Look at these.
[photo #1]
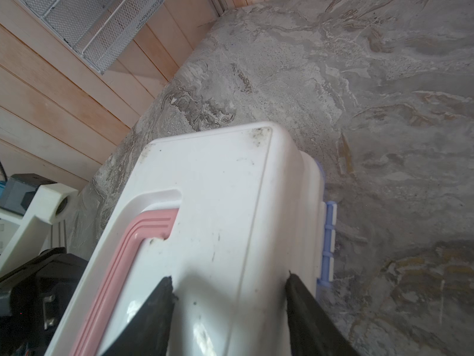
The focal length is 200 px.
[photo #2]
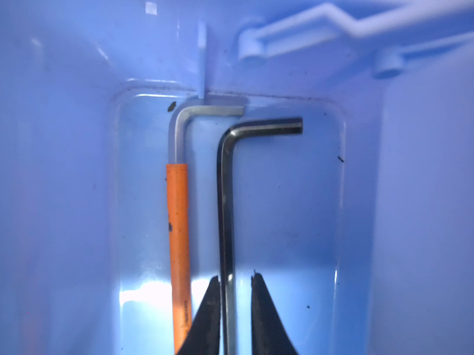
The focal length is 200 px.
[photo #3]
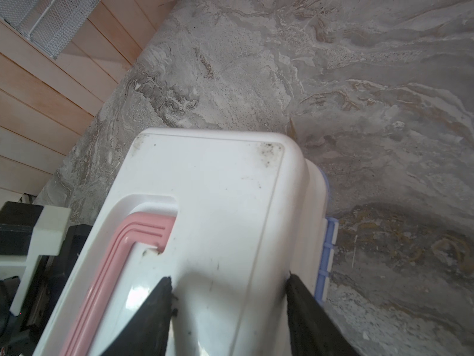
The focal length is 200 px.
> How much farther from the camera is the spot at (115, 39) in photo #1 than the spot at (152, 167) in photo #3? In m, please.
0.269 metres
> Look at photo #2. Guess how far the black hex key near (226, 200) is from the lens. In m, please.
0.114 metres
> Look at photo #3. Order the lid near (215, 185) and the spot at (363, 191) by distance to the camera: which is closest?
the lid near (215, 185)
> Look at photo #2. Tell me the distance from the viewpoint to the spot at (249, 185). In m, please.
0.122 metres
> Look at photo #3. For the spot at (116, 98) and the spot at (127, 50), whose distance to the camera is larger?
the spot at (127, 50)
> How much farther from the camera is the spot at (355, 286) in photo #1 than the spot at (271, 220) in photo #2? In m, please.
0.041 metres
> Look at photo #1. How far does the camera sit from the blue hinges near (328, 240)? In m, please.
0.136 metres
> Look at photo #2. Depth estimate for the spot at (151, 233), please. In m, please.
0.113 metres
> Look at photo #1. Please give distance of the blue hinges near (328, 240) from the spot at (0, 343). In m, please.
0.262 metres
